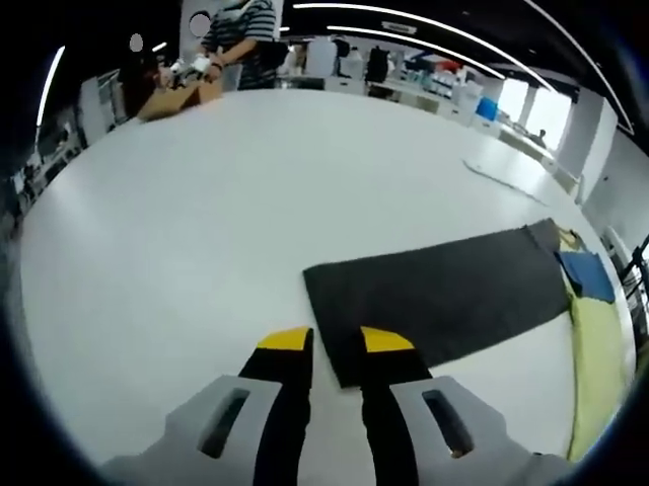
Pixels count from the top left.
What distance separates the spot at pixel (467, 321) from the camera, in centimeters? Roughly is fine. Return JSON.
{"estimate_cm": 14}
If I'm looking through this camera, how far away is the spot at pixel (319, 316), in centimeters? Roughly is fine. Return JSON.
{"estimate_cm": 14}
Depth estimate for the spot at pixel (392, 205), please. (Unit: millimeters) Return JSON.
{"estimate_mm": 238}
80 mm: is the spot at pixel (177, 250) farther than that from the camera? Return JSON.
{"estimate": true}
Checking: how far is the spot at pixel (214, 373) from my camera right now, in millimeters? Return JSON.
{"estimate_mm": 103}
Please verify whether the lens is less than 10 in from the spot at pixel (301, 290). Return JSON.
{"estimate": true}
